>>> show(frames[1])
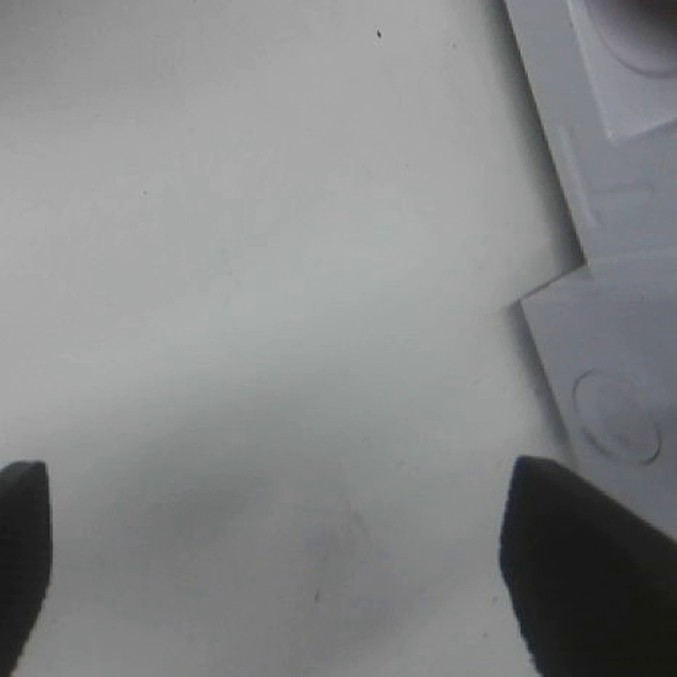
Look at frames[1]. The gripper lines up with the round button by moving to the right.
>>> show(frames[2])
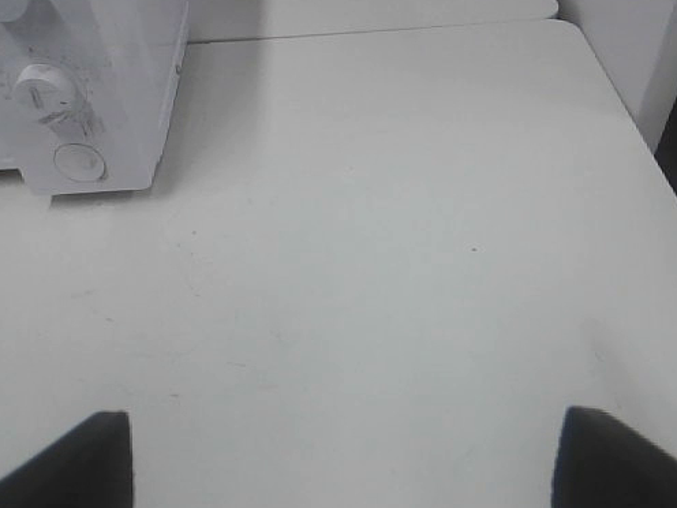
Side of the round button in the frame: left.
